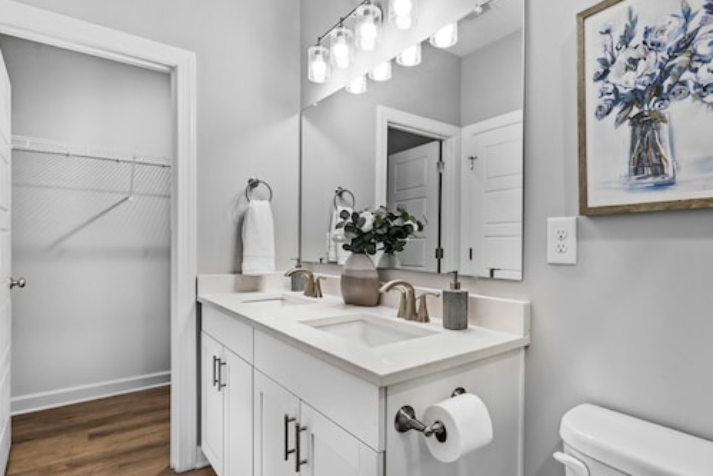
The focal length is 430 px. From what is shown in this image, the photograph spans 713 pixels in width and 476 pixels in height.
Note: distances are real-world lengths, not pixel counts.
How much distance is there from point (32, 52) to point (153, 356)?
2095mm

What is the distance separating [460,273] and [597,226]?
473mm

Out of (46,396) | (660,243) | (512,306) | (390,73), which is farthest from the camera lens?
(46,396)

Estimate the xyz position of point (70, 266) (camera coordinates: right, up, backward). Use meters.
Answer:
(-1.84, -0.19, -2.94)

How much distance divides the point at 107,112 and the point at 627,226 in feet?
10.5

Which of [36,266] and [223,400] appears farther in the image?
[36,266]

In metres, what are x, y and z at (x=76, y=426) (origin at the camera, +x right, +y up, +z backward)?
(-1.58, -1.08, -2.57)

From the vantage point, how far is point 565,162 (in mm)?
1088

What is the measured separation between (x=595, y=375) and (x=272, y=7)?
7.61 ft

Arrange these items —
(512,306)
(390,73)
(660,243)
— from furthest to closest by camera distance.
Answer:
(390,73)
(512,306)
(660,243)

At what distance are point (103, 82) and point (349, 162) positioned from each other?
2075 millimetres

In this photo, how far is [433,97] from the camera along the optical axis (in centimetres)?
151

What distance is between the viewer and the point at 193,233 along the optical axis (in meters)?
2.09

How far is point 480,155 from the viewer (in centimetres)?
132

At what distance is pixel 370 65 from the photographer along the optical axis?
1857 mm

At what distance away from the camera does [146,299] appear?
10.5ft

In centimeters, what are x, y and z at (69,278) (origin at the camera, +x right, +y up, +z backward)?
(-185, -26, -294)

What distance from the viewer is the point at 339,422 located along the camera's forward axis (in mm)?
1012

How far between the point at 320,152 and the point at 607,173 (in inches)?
58.9

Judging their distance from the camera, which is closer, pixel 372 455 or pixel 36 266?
pixel 372 455

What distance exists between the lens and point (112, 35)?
193 centimetres

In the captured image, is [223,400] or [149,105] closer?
[223,400]

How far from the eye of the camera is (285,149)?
2.37 m
